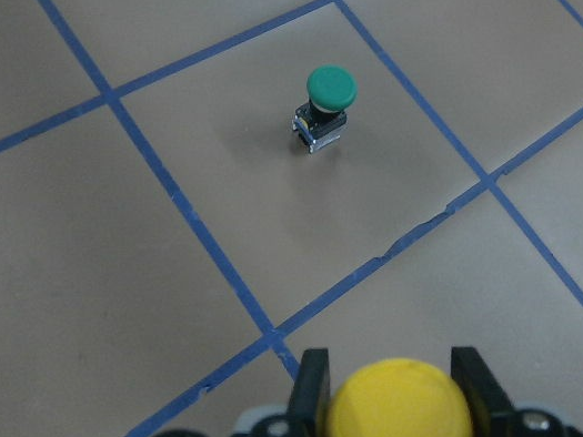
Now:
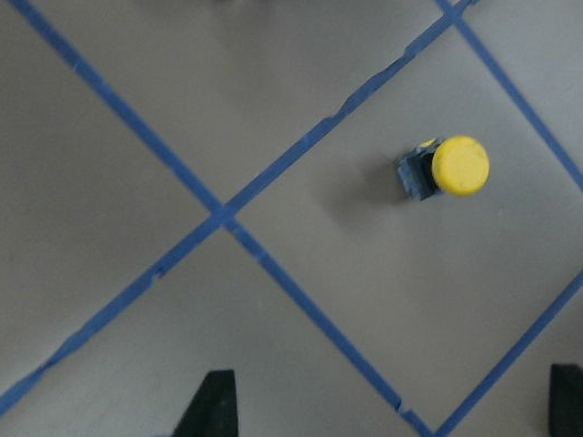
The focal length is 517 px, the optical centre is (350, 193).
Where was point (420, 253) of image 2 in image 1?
hidden
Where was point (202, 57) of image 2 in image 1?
[275, 198]
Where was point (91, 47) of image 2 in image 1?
[187, 182]
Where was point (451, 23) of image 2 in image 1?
[486, 188]
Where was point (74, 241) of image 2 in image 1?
[138, 346]
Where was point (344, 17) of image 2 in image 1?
[395, 176]
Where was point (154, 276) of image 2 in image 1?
[202, 390]
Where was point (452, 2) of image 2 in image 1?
[488, 171]
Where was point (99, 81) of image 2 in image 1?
[188, 209]
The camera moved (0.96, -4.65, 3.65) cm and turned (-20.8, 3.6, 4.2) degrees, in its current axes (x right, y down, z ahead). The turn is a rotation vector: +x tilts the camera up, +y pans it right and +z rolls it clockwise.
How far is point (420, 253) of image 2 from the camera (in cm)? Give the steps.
Match in image 1: hidden, so can't triangulate
Depth by eye ≈ 40.0 cm
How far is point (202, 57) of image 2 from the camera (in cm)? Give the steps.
Match in image 1: (275, 198)
Lens distortion: small
With the camera's turn undone = (275, 198) rotated by (20.8, -3.6, -4.2) degrees = (229, 9)
Parallax in y = 9 - 57 = -48 px
Pixels from centre = 9 - 193 = -184 px
Depth = (focal length * move down - pixels from centre * move ahead) / parallax = (517 * (-4.65) - (-184) * 3.65) / (-48) = (-2404.05 - (-671.6)) / (-48) = -1732.45 / (-48) = 36.1 cm
